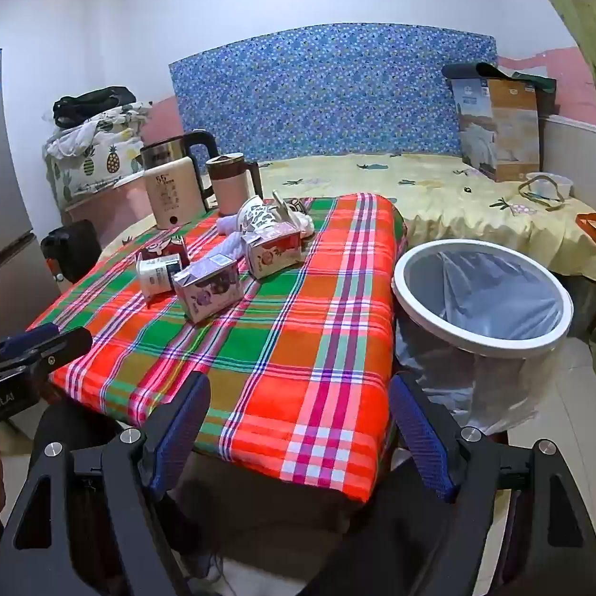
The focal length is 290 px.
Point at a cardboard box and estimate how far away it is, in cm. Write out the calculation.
Position in the image: (271, 249)
Edge pixels: (246, 258), (301, 240)
Apparent size = √((301 − 246)² + (258 − 240)²) = 58 px
Physical size ≈ 7.6 cm
Depth = focal length × physical size ÷ apparent size = 290 × 7.6 ÷ 58 = 38.0 cm
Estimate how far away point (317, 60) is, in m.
1.165
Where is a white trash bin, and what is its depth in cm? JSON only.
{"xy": [484, 317], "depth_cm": 39.5}
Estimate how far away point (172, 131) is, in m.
1.456
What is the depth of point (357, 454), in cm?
17.4
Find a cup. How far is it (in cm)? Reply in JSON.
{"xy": [226, 169], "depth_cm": 56.3}
